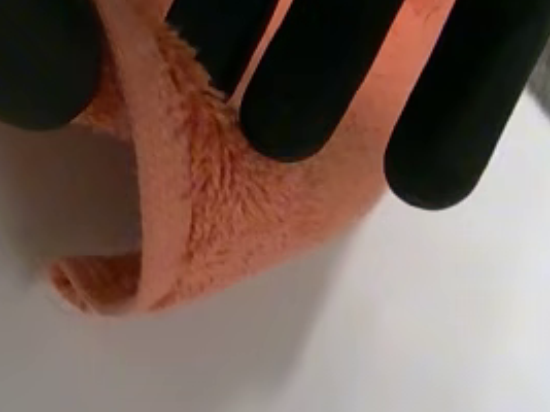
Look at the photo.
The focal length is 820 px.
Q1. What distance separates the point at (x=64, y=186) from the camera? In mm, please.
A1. The camera is 174 millimetres from the point at (x=64, y=186).

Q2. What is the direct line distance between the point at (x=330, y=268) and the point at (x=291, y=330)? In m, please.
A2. approx 0.023 metres

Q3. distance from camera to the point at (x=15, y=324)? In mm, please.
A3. Looks like 154 millimetres.

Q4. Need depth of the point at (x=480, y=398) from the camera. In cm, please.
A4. 21.1 centimetres, roughly.

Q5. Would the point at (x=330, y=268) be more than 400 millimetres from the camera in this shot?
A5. No.

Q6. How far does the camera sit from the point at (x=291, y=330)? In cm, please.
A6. Approximately 18.9 centimetres.

